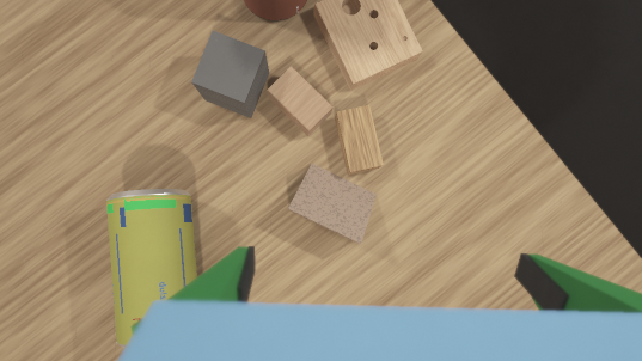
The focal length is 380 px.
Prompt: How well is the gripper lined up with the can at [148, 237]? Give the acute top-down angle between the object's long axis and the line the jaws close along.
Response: 83 degrees

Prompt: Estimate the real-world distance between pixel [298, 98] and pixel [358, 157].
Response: 0.07 metres

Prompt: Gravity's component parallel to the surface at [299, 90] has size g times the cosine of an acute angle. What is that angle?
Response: 90 degrees

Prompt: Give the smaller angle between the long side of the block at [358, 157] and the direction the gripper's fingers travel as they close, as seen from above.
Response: 76 degrees

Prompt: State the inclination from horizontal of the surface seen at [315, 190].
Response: 39 degrees

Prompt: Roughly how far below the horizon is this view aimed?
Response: 83 degrees

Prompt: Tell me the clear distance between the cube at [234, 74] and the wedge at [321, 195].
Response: 0.07 metres

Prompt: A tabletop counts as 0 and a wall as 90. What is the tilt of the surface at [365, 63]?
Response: 0 degrees

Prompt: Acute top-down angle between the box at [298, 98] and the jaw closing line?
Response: 43 degrees

